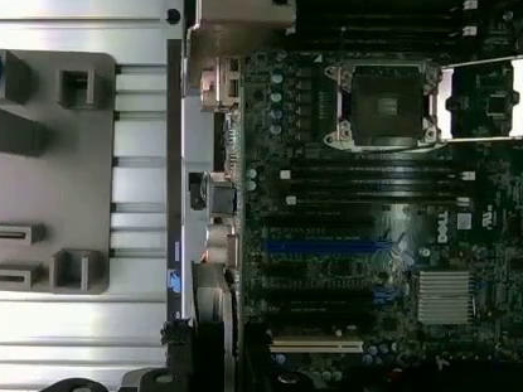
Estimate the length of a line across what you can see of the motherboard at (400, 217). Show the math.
True span ≈ 27.4 cm
Edge pixels: (388, 34), (410, 364)
Apparent span = √((410 - 388)² + (364 - 34)²) = 331 px
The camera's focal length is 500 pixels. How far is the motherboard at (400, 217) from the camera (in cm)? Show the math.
Depth = focal length × true span / apparent span = 500 × 27.4 / 331 = 41.4 cm
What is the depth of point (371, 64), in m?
0.405
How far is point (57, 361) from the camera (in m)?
0.436
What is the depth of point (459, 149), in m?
0.407
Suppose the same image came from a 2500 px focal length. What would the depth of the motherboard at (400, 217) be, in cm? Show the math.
Depth = focal length × true span / apparent span = 2500 × 27.4 / 331 = 206.9 cm
